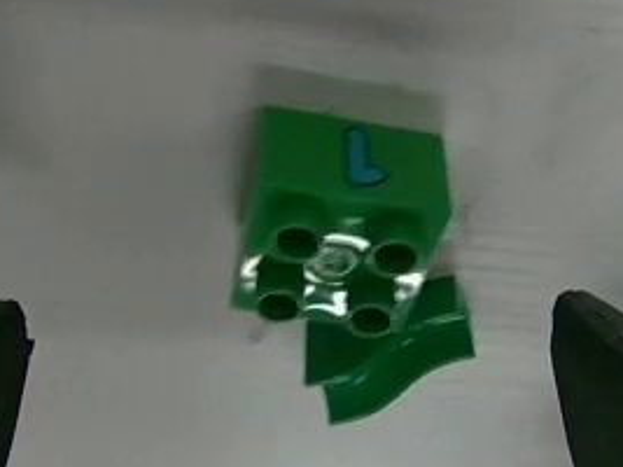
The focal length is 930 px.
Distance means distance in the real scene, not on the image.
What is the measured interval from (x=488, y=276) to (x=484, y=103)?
4.4 centimetres

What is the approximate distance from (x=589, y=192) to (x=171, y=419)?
0.113 meters

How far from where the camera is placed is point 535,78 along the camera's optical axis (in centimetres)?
15.0

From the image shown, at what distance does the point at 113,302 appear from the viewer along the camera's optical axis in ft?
0.630

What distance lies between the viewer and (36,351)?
20.4cm

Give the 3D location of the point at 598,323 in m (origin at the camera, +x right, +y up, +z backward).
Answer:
(0.039, -0.012, -0.125)

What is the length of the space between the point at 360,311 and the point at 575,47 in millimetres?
58

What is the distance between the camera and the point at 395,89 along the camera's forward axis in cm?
15.2

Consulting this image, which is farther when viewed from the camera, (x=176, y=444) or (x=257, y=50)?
(x=176, y=444)

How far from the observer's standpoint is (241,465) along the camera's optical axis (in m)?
0.238

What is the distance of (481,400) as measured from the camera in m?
0.216

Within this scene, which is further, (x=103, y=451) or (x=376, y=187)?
(x=103, y=451)

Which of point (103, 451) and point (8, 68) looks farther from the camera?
point (103, 451)

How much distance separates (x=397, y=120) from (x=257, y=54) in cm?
2.7

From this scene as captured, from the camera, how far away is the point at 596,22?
14.2 cm

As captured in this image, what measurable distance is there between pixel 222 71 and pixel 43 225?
51mm

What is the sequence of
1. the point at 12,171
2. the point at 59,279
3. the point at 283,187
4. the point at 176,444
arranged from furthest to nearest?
the point at 176,444, the point at 59,279, the point at 12,171, the point at 283,187

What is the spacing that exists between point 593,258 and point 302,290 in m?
0.063

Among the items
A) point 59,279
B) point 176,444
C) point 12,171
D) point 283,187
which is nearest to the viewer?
point 283,187

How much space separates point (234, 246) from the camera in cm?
17.9

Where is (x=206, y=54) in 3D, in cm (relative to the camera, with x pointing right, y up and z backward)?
(-1.7, 2.9, -14.8)

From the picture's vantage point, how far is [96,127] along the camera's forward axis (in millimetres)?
158

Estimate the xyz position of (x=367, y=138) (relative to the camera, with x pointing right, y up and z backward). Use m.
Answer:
(0.009, 0.016, -0.152)
